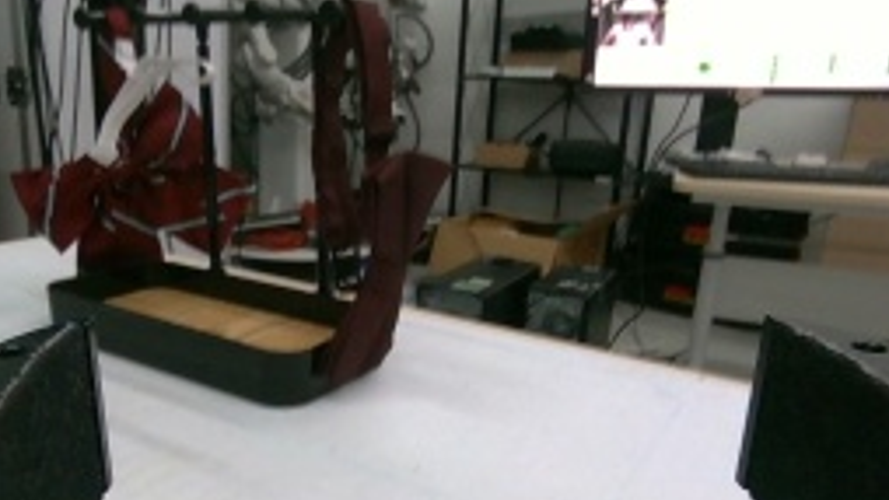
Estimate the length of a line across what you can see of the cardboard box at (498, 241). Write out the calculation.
Actual size: about 62.5 cm
Edges: (434, 245), (609, 236)
Size in the image = sqrt((609 - 434)^2 + (245 - 236)^2) = 175 px
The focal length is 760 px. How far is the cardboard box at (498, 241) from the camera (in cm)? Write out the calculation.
Distance from the camera = focal length * actual size / size in the image = 760 * 62.5 / 175 = 271.4 cm
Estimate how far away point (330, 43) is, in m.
0.379
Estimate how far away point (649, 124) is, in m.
2.933
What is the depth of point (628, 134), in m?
2.987
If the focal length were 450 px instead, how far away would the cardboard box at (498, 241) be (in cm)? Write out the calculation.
Distance from the camera = focal length * actual size / size in the image = 450 * 62.5 / 175 = 160.7 cm
